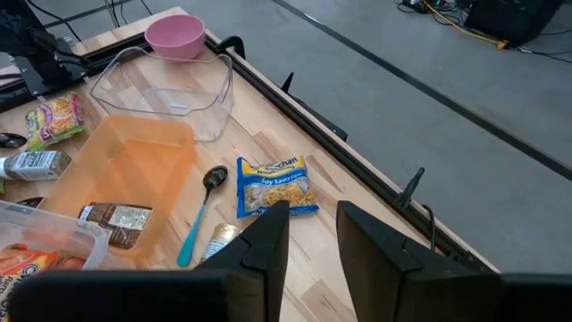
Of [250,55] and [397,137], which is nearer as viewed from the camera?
[397,137]

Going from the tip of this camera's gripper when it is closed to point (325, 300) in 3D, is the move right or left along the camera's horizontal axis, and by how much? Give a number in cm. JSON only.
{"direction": "right", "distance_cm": 5.1}

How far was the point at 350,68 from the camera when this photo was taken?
2.200 m

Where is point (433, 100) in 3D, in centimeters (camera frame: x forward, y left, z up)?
(198.4, -101.9, 41.7)

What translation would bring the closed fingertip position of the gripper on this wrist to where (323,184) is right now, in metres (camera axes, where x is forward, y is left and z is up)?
(0.450, -0.063, -0.026)

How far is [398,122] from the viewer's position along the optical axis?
1.864 metres

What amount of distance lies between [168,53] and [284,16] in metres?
2.212

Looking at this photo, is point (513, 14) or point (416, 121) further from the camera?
point (513, 14)

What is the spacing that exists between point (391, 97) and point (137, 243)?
1921 millimetres

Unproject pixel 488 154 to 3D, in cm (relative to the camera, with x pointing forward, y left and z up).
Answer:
(170.5, -120.2, 4.1)

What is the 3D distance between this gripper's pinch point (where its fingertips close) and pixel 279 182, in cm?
40.1

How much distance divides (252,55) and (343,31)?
841 millimetres

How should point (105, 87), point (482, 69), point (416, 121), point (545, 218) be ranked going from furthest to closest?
point (482, 69) → point (416, 121) → point (545, 218) → point (105, 87)

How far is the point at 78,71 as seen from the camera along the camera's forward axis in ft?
2.390

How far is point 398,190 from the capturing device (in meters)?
0.535

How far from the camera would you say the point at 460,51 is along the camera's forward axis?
2.322 m

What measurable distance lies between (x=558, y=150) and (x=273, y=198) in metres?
2.062

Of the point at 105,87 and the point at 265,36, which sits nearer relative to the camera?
the point at 105,87

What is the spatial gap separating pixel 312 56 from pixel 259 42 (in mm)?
474

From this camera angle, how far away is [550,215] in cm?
147.6

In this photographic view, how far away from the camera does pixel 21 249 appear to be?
452 mm

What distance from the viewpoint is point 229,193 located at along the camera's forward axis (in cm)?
54.7

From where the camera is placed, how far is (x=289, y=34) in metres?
2.485

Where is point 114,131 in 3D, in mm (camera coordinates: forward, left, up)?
(594, 352, 60)

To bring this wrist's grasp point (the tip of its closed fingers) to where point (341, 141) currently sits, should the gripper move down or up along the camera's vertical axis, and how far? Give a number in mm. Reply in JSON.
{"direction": "up", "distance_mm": 59}

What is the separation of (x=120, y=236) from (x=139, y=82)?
420 millimetres

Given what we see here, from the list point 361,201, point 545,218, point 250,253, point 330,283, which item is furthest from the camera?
point 545,218
